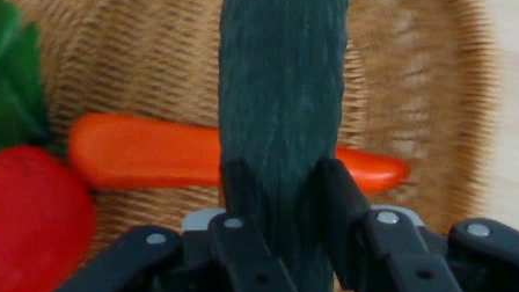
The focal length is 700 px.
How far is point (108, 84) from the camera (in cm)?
40.0
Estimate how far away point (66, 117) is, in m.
0.397
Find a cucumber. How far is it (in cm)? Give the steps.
Pixel: (282, 45)
Edge pixels: (221, 72), (343, 76)
Size in the image = sqrt((343 - 221)^2 + (76 - 72)^2) = 122 px
Actual size ≈ 3.3 cm
Depth = focal length * actual size / size in the image = 700 * 3.3 / 122 = 18.9 cm
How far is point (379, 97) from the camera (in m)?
0.388
